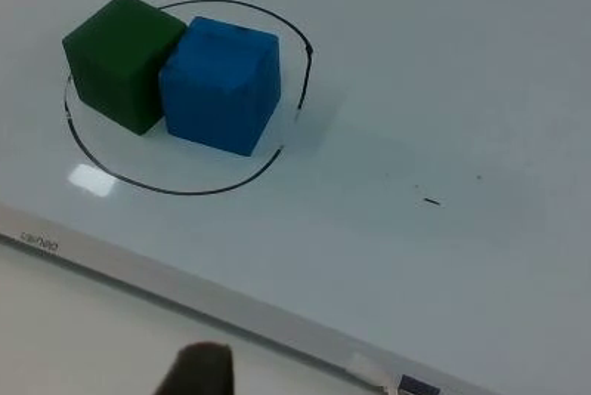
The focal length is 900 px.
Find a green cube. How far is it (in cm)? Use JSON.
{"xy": [117, 52], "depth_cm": 47.7}
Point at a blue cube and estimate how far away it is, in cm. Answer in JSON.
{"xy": [219, 82], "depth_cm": 45.3}
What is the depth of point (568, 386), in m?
0.40
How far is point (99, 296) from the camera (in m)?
0.44
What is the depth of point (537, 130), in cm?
49.9
